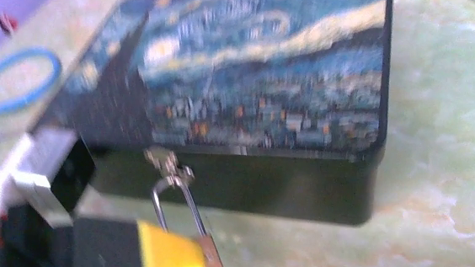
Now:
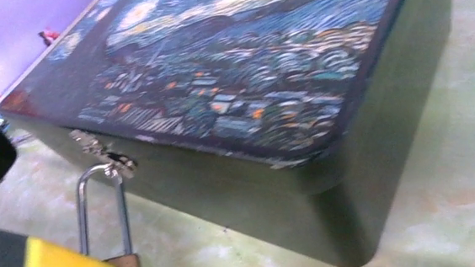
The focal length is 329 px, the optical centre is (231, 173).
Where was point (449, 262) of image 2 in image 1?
[362, 251]
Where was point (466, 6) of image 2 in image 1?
hidden
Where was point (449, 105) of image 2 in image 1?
hidden
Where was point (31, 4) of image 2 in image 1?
out of view
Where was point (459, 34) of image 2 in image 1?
hidden
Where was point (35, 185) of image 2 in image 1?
hidden
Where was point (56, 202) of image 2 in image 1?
hidden
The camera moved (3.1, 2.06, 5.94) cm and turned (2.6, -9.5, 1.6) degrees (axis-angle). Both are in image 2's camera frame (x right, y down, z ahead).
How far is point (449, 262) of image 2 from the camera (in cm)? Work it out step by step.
Match in image 1: (362, 251)
Lens distortion: small
Corrected for the turn = (362, 251) rotated by (-2.6, 9.5, -1.6) degrees = (435, 270)
Parallax in x = 435 - 449 = -14 px
Pixels from centre = 435 - 231 = 204 px
Depth = (focal length * move right - pixels from centre * move ahead) / parallax = (329 * 3.1 - 204 * 5.94) / (-14) = (1019.9 - 1211.76) / (-14) = -191.86 / (-14) = 13.7 cm
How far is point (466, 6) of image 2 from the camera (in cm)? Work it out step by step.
Match in image 1: hidden, so can't triangulate
Estimated depth ≈ 20.3 cm
